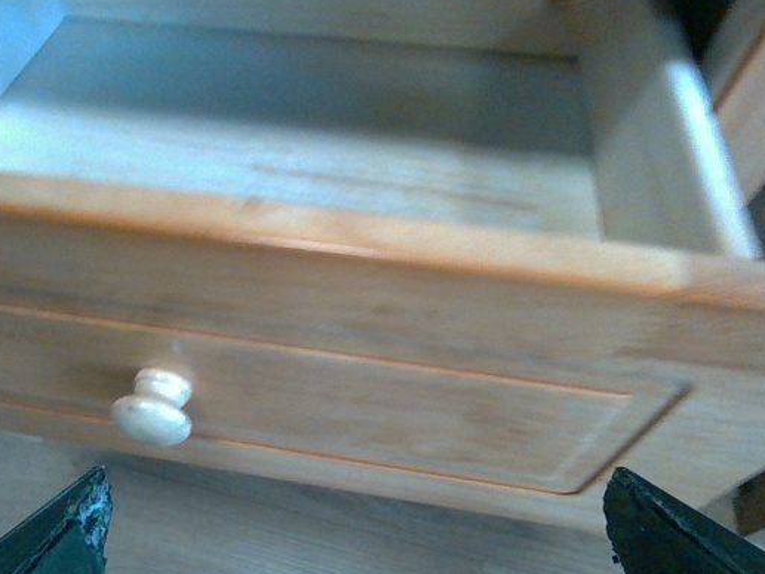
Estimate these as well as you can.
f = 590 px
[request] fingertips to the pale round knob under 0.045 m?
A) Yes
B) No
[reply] B
